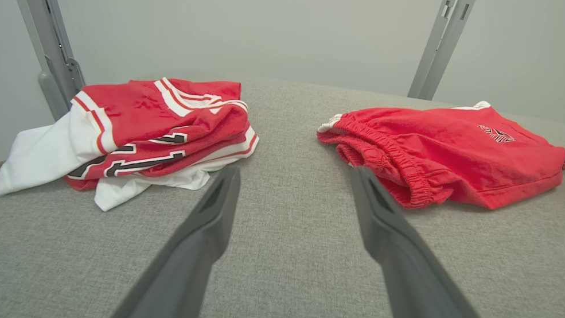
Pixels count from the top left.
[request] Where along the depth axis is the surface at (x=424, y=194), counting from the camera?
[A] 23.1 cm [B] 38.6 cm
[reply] A
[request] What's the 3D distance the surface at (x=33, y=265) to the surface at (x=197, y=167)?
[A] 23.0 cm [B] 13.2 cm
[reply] B
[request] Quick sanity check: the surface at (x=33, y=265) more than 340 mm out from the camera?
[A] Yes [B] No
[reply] B
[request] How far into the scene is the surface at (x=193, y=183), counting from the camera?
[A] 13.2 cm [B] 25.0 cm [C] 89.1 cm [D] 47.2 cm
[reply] B
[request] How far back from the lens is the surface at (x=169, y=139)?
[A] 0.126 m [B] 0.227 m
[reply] B
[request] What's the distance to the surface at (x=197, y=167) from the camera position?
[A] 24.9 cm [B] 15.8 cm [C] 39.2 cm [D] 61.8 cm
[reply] A
